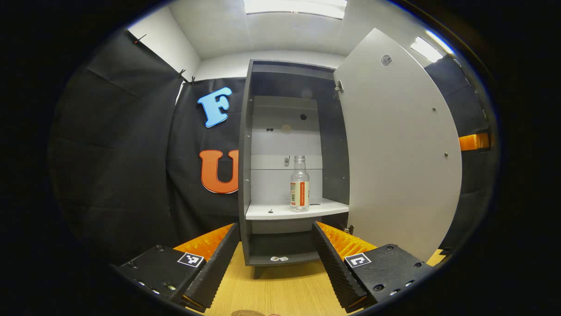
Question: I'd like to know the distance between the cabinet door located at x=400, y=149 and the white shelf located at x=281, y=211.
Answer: Approximately 38.0 centimeters.

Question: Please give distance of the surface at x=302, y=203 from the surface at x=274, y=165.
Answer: Straight line: 27.7 centimeters.

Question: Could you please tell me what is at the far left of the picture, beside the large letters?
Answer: It is a dark cloth hanging like a curtain.

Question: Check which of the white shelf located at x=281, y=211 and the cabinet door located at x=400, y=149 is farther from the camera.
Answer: My answer is the white shelf.

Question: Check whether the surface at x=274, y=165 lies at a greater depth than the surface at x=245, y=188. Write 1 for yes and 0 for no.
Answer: 1

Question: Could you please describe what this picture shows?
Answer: A wide fisheye view shows two gripper fingers with orange parts in front of an open cabinet holding a clear bottle, with dark cloth and large colourful letters to the left.

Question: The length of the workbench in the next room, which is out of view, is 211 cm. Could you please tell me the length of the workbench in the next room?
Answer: The workbench in the next room is 211 cm long.

